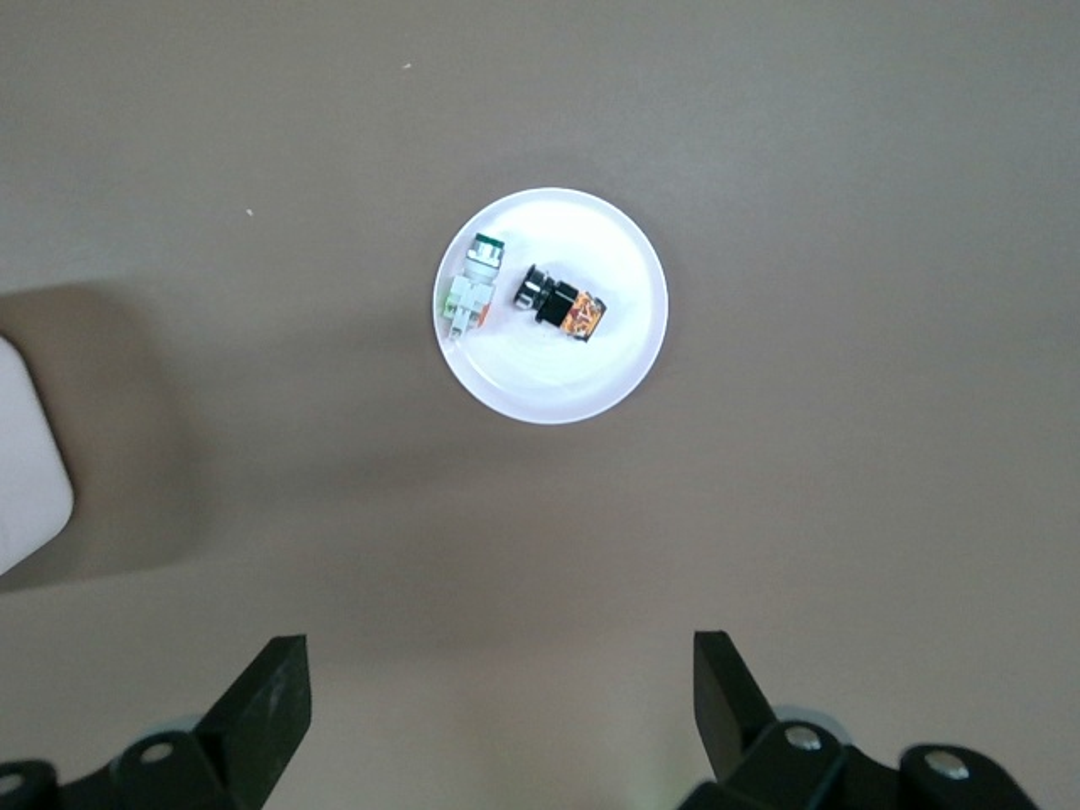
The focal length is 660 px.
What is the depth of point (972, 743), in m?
0.63
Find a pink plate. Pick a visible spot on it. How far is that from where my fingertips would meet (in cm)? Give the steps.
Where the fingertips would meet: at (500, 645), depth ≈ 16.4 cm
Pink plate: at (591, 380), depth ≈ 54.6 cm
Forward = object depth - fingertip depth = 54.6 - 16.4 = 38.2 cm
Right of the fingertips ≈ 5.0 cm
Down from the fingertips ≈ -8.2 cm
Total distance = sqrt(forward^2 + right^2 + down^2) = sqrt(38.2^2 + 5.0^2 + (-8.2)^2) = 39.4 cm
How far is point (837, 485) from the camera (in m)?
0.57
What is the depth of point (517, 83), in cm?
49.5
